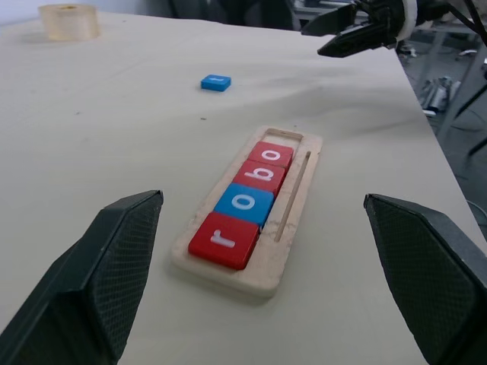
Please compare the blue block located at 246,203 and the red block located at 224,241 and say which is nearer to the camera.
red block
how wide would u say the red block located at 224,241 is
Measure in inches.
1.2
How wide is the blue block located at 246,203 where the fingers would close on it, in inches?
1.2
